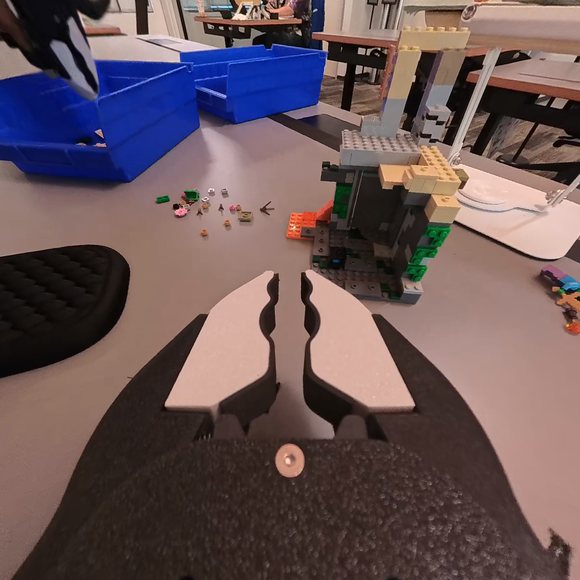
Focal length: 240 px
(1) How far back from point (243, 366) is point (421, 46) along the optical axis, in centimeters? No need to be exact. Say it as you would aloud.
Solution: eleven centimetres
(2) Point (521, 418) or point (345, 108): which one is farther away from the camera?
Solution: point (345, 108)
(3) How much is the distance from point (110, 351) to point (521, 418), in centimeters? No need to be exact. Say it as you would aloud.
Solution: twenty-nine centimetres
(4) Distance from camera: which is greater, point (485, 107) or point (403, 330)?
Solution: point (485, 107)
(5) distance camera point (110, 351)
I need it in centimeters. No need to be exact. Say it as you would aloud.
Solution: nineteen centimetres
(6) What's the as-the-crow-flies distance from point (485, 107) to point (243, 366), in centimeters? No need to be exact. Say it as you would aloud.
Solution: one hundred eighty-two centimetres
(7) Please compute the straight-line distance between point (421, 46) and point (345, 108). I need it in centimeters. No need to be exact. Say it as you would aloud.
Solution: two hundred fifty-five centimetres
